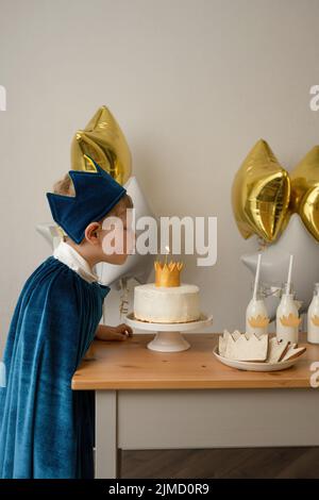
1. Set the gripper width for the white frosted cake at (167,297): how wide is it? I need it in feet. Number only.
0.6
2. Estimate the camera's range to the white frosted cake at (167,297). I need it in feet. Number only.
8.1
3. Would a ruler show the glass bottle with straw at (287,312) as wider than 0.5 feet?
nope
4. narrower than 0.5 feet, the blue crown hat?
nope
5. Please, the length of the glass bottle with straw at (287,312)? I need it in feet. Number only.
0.9
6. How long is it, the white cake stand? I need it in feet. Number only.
0.9
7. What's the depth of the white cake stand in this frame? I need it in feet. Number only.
8.4
